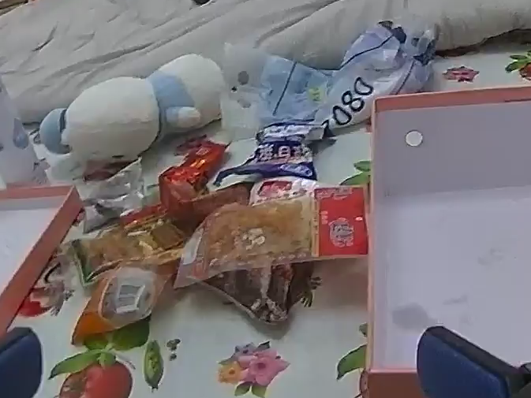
Would a person facing the camera need to reach to their left to get the plush toy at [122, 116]? Answer: No.
To make the centring error on the plush toy worse, should the camera be rotated left or right? Answer: Right.
